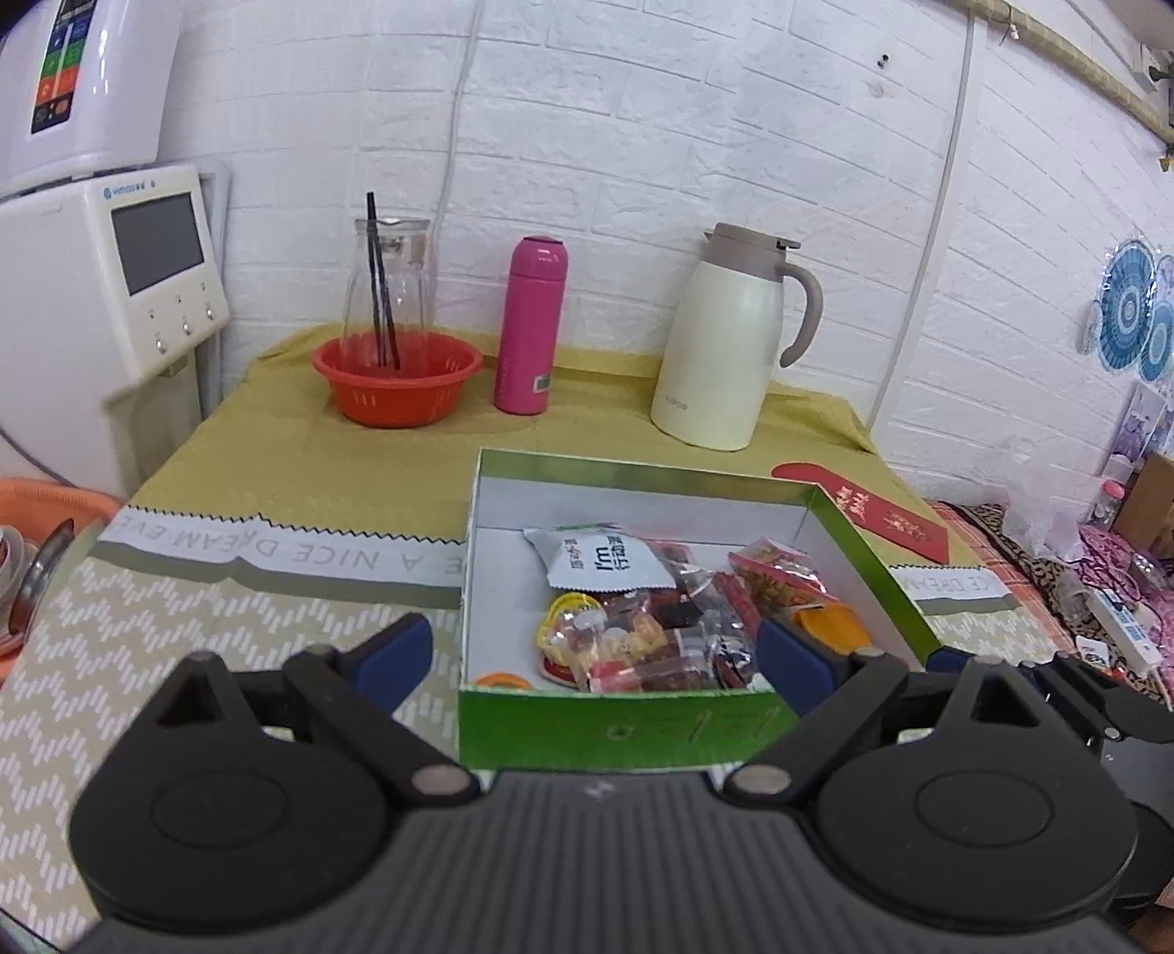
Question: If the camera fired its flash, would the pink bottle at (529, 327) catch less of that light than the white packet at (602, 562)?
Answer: Yes.

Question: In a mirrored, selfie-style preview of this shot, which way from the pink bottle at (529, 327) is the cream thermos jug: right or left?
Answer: Left.

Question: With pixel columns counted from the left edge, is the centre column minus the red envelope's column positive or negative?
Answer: Negative.

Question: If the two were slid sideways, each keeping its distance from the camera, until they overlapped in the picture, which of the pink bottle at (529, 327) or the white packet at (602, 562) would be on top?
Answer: The white packet.

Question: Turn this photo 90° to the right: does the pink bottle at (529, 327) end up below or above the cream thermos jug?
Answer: Above.

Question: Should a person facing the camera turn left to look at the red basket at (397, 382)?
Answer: No.

